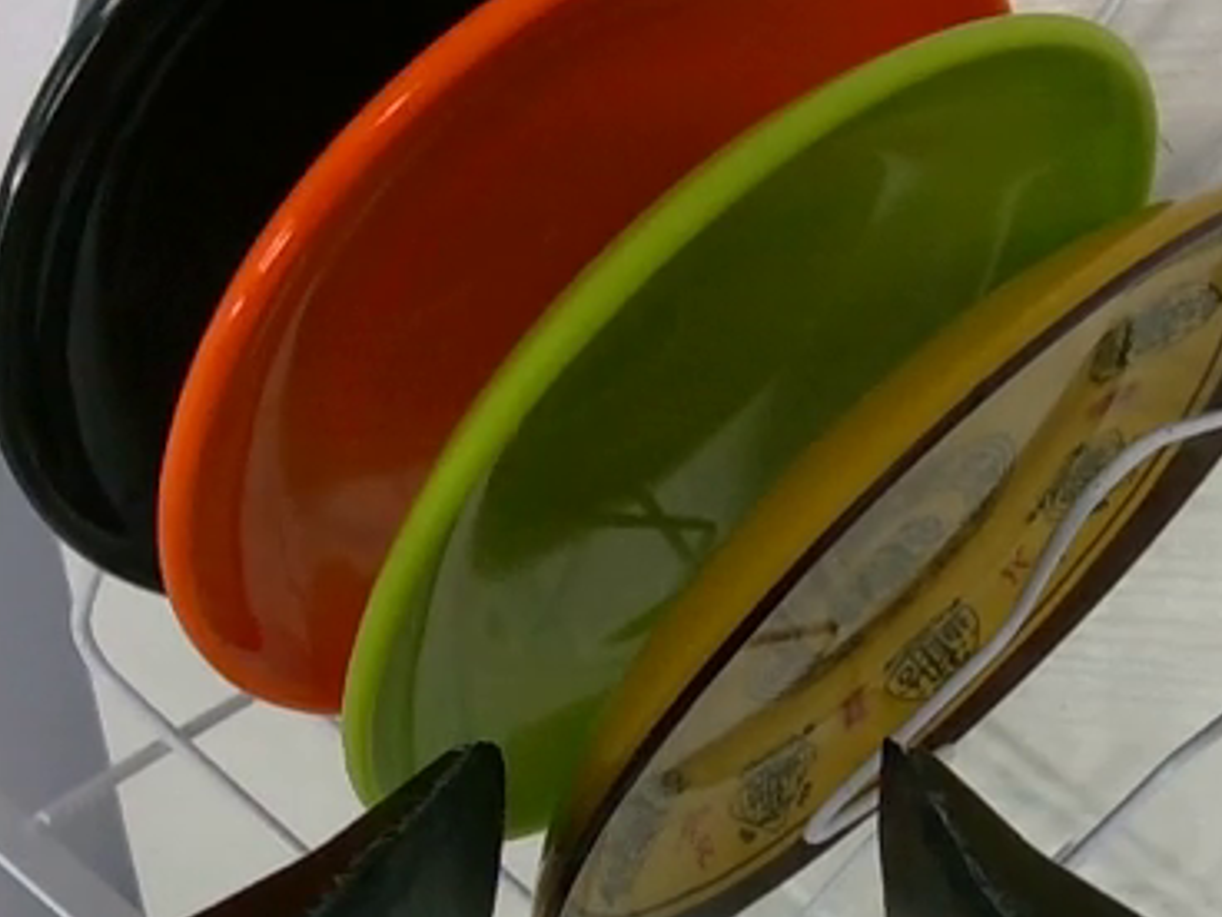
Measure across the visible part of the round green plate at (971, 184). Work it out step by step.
Actual size ≈ 12.5 cm
Edges: (348, 772), (1071, 20)
Size in the image = √((1071 − 348)² + (772 − 20)²) = 1043 px
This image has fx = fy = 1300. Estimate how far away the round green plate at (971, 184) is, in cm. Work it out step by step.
Depth = focal length × actual size / size in the image = 1300 × 12.5 / 1043 = 15.6 cm
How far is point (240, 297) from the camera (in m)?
0.140
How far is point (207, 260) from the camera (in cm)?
15.8
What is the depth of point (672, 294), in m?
0.141
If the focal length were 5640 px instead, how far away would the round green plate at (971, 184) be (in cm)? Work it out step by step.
Depth = focal length × actual size / size in the image = 5640 × 12.5 / 1043 = 67.6 cm
